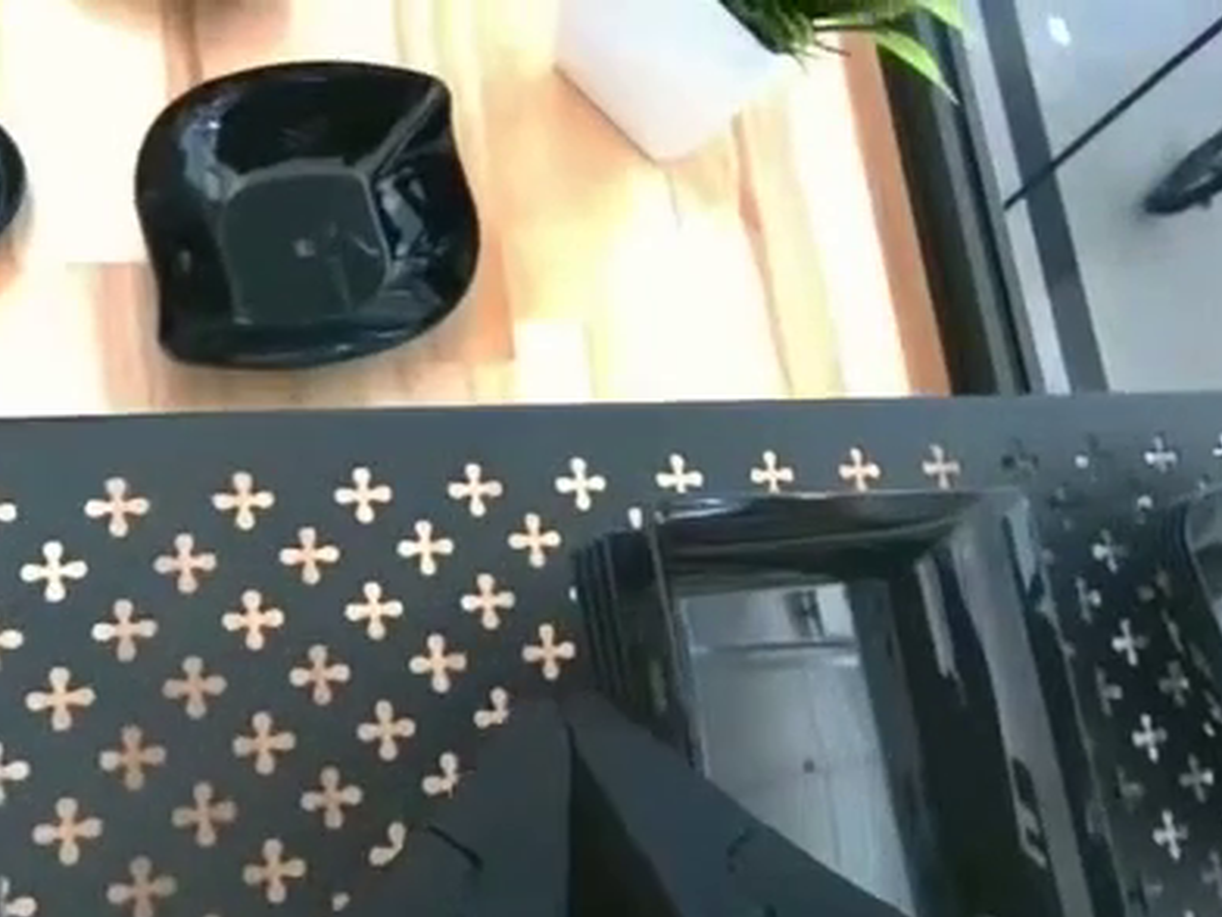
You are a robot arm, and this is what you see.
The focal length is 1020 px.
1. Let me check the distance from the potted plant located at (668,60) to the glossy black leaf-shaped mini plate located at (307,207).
0.113 m.
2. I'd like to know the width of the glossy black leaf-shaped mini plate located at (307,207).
0.087 m.
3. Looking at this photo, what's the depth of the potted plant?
0.287 m.
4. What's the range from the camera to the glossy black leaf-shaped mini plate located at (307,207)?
0.267 m.
